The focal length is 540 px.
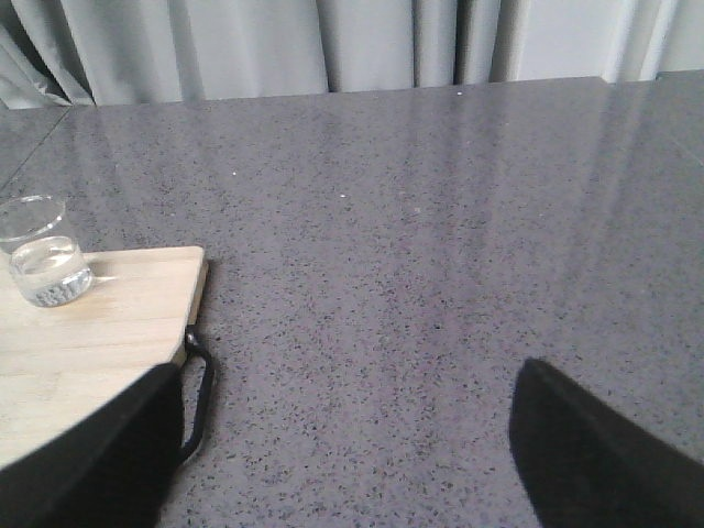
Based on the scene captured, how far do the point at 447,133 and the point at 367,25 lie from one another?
17.6 centimetres

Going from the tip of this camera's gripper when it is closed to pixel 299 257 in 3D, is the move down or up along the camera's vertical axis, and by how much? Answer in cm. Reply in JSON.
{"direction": "up", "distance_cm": 2.8}

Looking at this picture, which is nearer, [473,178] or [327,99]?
[473,178]

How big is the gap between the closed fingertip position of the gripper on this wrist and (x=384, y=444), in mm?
190

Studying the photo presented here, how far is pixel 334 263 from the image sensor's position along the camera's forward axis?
0.418m

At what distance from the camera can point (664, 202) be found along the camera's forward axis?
47.0cm

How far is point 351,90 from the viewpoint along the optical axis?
69.9 cm

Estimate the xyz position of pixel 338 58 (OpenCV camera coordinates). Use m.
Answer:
(-0.023, -0.243, 0.677)

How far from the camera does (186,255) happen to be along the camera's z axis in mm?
403

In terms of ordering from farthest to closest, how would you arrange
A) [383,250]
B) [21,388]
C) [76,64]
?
[76,64], [383,250], [21,388]

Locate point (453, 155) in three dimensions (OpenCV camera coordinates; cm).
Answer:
(9.9, -9.9, 54.9)

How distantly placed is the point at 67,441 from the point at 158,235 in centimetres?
39.7

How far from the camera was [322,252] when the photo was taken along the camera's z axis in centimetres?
43.0

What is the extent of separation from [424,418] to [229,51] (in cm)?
53.8

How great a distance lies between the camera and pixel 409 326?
14.26 inches

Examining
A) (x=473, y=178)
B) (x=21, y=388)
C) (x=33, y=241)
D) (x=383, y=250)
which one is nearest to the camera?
(x=21, y=388)

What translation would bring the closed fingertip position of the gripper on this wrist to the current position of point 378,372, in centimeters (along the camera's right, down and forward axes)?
(1.3, 4.2, 21.4)

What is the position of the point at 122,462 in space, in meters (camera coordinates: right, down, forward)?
(-0.034, 0.030, 0.079)

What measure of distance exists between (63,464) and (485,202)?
44.0 centimetres

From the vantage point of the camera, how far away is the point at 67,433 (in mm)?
84

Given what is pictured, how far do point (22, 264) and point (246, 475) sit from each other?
0.197 metres

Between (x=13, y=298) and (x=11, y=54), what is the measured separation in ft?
1.293

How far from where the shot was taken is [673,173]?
50.8 centimetres

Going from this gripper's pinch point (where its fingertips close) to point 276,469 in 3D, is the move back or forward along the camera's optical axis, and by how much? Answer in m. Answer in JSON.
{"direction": "forward", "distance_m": 0.167}

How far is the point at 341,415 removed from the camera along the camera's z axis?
0.309 meters

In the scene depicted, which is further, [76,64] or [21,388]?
[76,64]

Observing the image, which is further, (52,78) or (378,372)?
(52,78)
